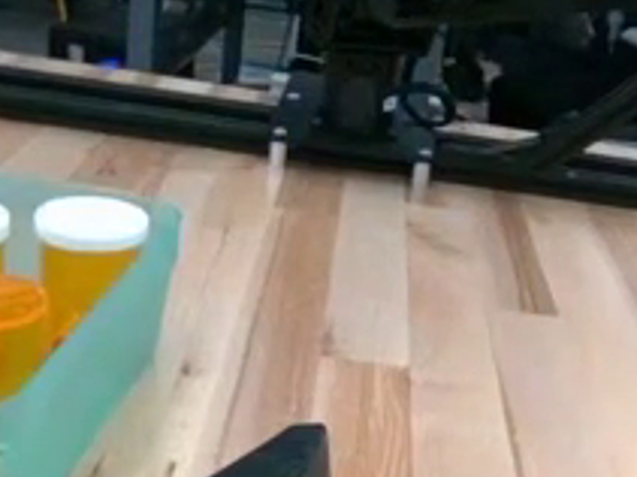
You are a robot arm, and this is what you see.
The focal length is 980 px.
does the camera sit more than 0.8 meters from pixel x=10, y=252 No
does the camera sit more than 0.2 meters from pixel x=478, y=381 Yes
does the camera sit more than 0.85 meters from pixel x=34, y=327 No
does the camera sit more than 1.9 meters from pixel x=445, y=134 No
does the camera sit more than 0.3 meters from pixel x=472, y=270 Yes
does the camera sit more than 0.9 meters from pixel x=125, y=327 No
